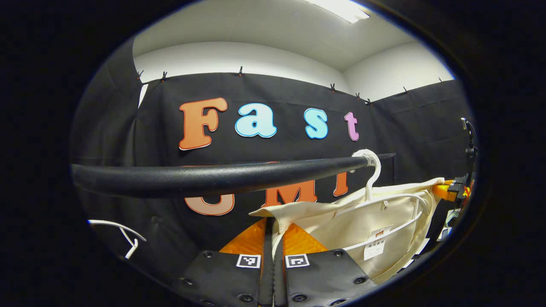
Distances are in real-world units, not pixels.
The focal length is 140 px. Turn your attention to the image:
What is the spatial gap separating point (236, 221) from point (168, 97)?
89.8 centimetres

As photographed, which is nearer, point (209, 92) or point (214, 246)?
point (214, 246)

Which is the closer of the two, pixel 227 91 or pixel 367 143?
pixel 227 91

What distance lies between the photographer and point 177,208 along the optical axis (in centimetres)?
52.6

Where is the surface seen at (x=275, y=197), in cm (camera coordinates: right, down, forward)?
(1.7, 25.8, 67.8)

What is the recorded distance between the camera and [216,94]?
685 mm

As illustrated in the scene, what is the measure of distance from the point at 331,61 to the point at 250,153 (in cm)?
229.9

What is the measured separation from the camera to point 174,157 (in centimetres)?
55.2

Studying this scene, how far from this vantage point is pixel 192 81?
0.65 metres

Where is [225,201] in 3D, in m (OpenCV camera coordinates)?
(-0.228, 0.261, 0.603)

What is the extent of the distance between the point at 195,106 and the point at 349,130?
3.454 ft

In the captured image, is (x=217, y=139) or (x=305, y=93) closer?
(x=217, y=139)

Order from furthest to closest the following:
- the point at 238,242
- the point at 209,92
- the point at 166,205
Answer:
the point at 209,92, the point at 166,205, the point at 238,242

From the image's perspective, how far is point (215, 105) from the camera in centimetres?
66.6

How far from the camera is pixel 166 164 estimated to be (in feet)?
1.75

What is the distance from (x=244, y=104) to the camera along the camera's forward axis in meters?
0.73

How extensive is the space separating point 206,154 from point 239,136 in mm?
193

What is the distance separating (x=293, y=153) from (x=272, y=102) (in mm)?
370

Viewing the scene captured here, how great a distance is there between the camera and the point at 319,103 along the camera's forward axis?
883mm

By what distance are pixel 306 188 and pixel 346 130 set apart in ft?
1.94

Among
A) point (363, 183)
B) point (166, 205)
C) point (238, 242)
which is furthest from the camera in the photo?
point (363, 183)

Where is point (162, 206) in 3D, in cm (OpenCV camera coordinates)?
(-58.5, 31.7, 49.3)

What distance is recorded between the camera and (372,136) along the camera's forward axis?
96.4 centimetres
